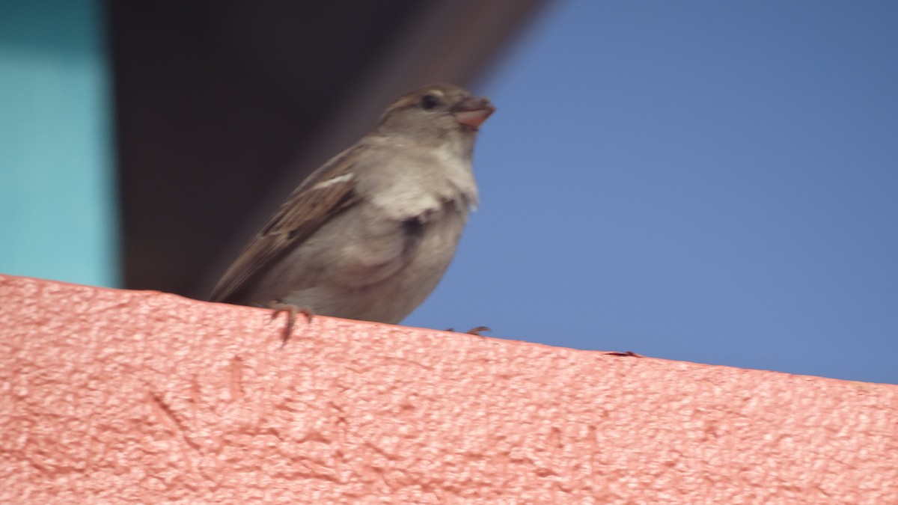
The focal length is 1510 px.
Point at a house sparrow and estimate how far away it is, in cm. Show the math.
Location: (370, 215)
Endpoints: (273, 307), (491, 105)
Apparent span = √((491 − 273)² + (307 − 105)²) = 297 px
Actual span ≈ 9.8 cm
Depth = focal length × actual span ÷ apparent span = 1510 × 9.8 ÷ 297 = 49.8 cm
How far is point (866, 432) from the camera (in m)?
0.394
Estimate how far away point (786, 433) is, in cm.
39.2
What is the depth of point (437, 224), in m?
0.492
